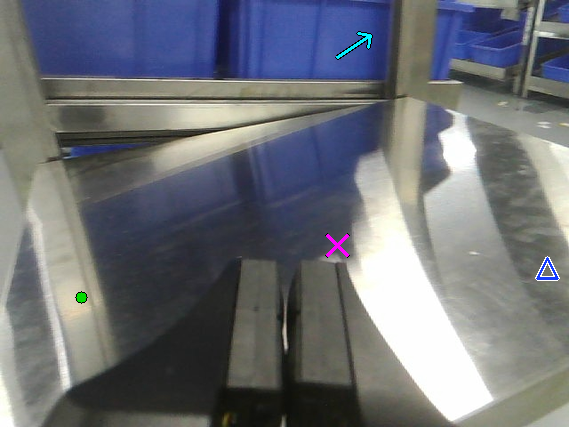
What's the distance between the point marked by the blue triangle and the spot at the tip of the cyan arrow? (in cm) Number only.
53.3
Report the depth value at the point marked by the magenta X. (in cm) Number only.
37.5
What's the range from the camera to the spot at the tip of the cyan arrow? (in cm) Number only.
75.8
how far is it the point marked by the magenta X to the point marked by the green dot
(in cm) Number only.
20.1
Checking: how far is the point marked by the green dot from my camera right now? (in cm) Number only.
31.5
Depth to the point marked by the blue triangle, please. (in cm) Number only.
34.1
